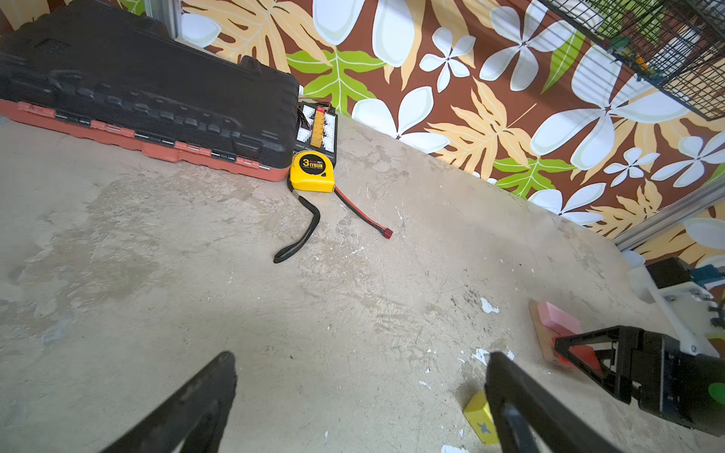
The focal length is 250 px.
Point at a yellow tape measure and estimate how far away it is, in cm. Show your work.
Location: (310, 172)
Edges: (311, 191), (314, 151)
Span in pixels = sqrt((314 - 311)**2 + (191 - 151)**2) = 40 px
Real span ~ 5.6 cm
Distance = focal length * real span / span in pixels = 250 * 5.6 / 40 = 35.0 cm
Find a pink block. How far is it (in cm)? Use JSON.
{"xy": [557, 319], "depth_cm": 34.9}
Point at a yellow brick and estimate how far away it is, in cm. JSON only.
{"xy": [477, 412], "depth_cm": 23.7}
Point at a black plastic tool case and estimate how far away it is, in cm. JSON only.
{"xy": [94, 65], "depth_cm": 24.7}
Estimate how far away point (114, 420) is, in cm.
15.9
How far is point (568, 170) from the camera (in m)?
0.609
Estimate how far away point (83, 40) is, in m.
0.260
